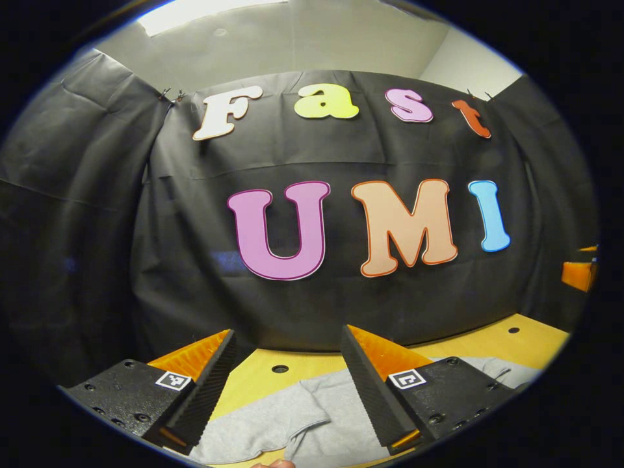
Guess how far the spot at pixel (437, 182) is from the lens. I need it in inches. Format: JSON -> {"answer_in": 23.7}
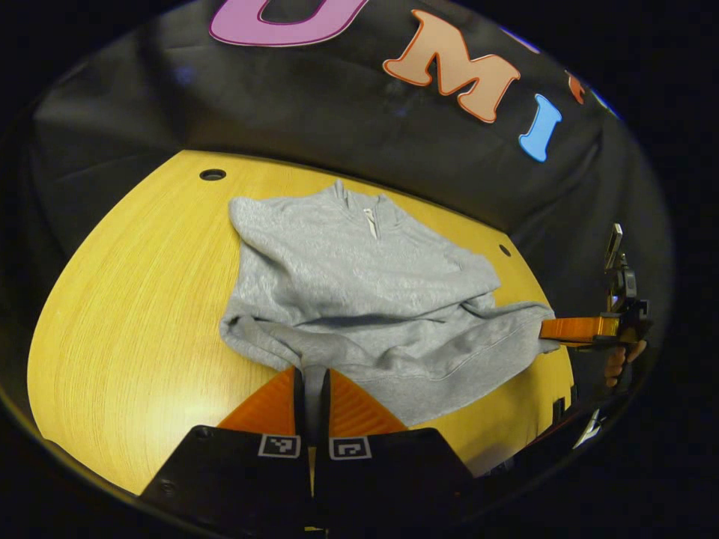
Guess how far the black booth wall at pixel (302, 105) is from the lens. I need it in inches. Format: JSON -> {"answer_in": 13.2}
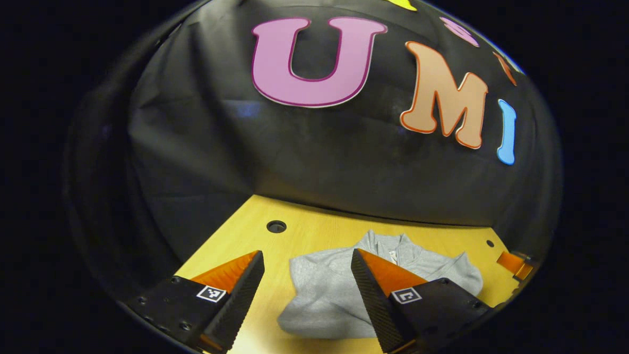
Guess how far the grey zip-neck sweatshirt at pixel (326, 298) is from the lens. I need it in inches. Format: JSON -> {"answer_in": 8.5}
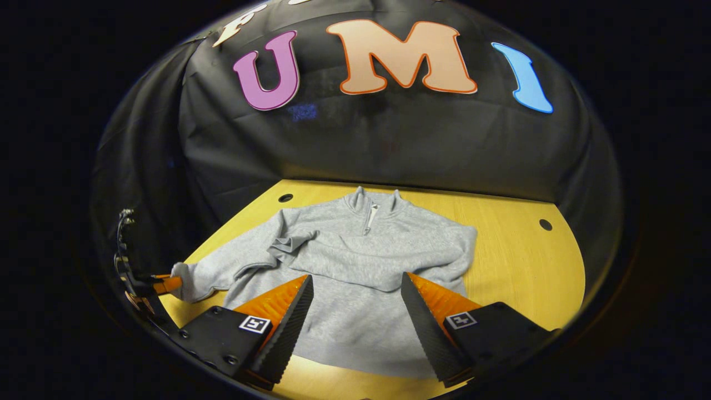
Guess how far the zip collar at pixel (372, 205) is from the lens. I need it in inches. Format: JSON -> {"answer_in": 18.8}
